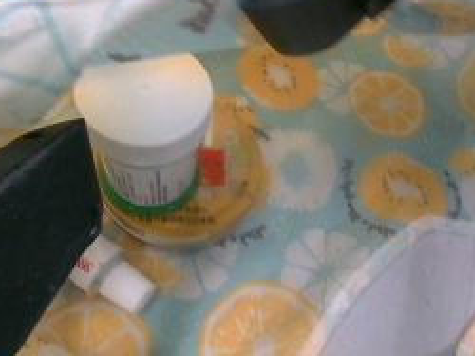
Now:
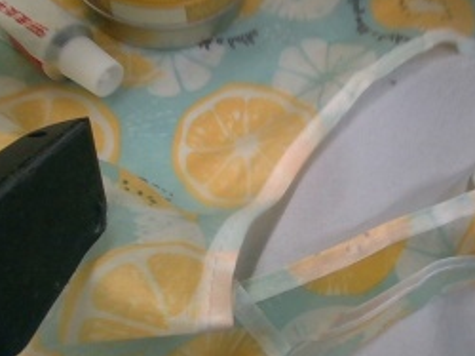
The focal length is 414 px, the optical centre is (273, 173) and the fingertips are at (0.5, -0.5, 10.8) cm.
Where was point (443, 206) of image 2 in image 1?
out of view
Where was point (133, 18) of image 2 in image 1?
[164, 241]
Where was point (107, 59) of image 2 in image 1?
[142, 282]
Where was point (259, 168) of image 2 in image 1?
out of view
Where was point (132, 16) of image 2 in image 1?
[162, 240]
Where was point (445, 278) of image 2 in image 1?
out of view
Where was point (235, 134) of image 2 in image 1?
[252, 333]
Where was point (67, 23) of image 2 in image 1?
[109, 255]
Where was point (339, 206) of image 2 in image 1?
out of view
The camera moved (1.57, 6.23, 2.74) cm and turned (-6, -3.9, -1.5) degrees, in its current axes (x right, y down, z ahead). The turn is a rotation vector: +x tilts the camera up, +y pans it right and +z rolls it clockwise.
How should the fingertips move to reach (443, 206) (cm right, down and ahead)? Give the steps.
Match in image 1: out of view, so can't triangulate
Depth ≈ 14.0 cm
Right of the camera = (x - centre x) * depth / focal length = (443 - 273) * 14.0 / 414 = 5.7 cm
Down from the camera = (y - centre y) * depth / focal length = (206 - 173) * 14.0 / 414 = 1.1 cm
Offset = (right, down, depth) - fingertips = (5.7, 1.1, 14.0) - (0.5, -0.5, 10.8) = (5.2, 1.6, 3.2) cm
Between the fingers? no
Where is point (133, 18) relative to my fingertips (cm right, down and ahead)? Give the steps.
Match in image 1: (164, 241)
Lens distortion: small
Corrected for the turn = (164, 241) rotated by (6, 3.9, 1.5) degrees = (194, 194)
Disparity in y = 194 - 18 = 176 px
Pixels from centre = 194 - 173 = 21 px
Depth = (focal length * move down - pixels from centre * move ahead) / disparity = (414 * 6.23 - 21 * 2.74) / 176 = (2579.22 - 57.54) / 176 = 2521.68 / 176 = 14.3 cm
Right of the camera = (x - centre x) * depth / focal length = (133 - 273) * 14.3 / 414 = -4.8 cm
Down from the camera = (y - centre y) * depth / focal length = (18 - 173) * 14.3 / 414 = -5.4 cm
Offset = (right, down, depth) - fingertips = (-4.8, -5.4, 14.3) - (0.5, -0.5, 10.8) = (-5.3, -4.9, 3.5) cm
Between the fingers? no
